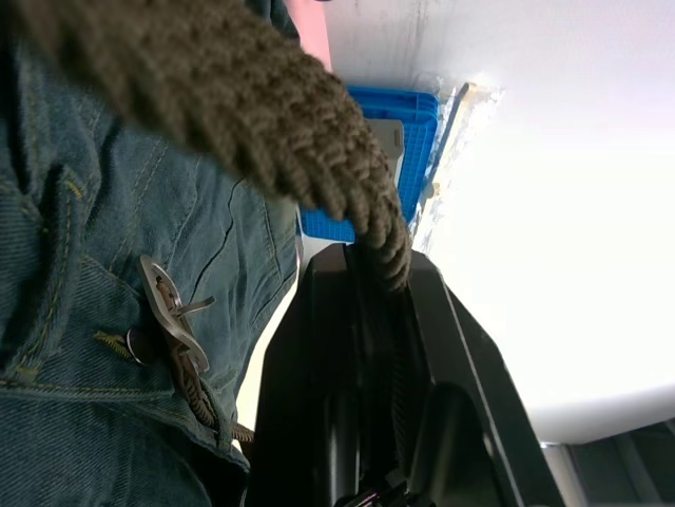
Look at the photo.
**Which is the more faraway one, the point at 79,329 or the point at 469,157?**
the point at 469,157

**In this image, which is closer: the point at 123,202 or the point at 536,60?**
the point at 123,202

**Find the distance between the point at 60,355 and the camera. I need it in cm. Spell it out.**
thirteen centimetres

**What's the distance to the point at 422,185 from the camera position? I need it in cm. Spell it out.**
ninety-seven centimetres

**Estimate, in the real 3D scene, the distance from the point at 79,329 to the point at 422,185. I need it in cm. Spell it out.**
ninety centimetres

